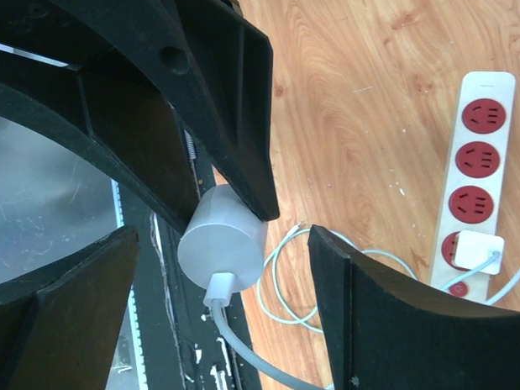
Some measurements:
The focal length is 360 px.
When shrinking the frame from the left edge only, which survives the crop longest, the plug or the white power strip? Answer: The white power strip
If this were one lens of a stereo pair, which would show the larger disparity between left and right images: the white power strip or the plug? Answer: The plug
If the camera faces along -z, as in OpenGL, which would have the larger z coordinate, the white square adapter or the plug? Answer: The plug
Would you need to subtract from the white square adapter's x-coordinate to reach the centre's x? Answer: Yes
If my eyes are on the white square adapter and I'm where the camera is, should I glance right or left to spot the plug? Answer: Left
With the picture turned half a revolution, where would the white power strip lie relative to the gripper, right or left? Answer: Left
